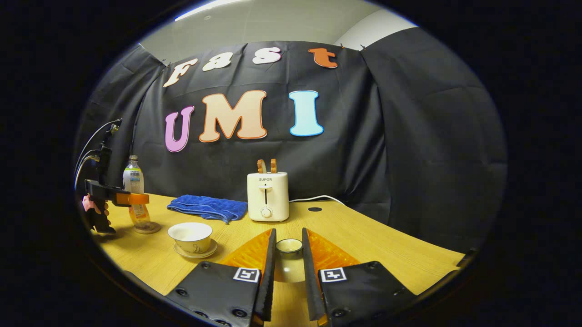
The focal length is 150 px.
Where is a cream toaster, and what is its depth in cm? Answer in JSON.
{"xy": [268, 196], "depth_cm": 42.6}
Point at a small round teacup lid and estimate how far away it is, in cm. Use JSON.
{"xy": [289, 254], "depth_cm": 10.3}
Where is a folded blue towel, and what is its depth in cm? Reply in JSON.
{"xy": [207, 206], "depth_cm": 46.2}
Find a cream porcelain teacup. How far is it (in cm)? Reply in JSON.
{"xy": [191, 236], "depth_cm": 20.7}
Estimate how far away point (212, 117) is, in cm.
68.9
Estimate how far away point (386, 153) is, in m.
0.642
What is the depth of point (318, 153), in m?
0.706
